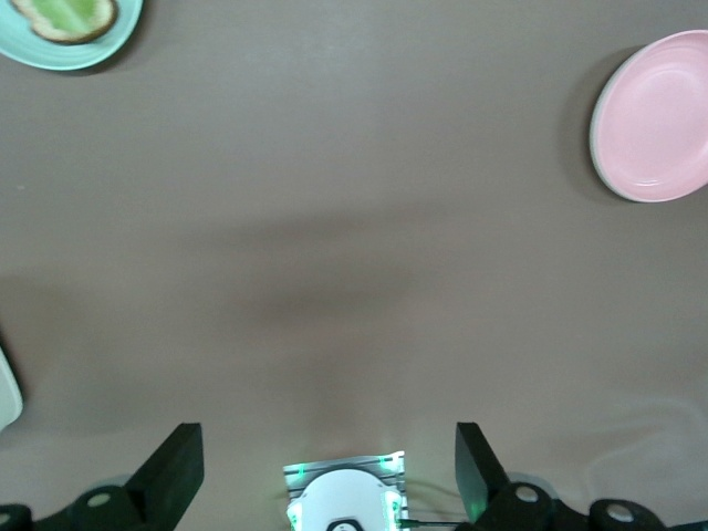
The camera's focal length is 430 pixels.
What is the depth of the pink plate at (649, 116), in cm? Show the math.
True size ≈ 19.2 cm
Edge pixels: (649, 45), (649, 201)
Size in pixels = 201 - 45 = 156 px
Distance from the camera = focal length * true size / size in pixels = 430 * 19.2 / 156 = 52.9 cm
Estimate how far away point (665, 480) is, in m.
0.772
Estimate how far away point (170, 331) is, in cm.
59.1
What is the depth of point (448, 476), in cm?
72.5
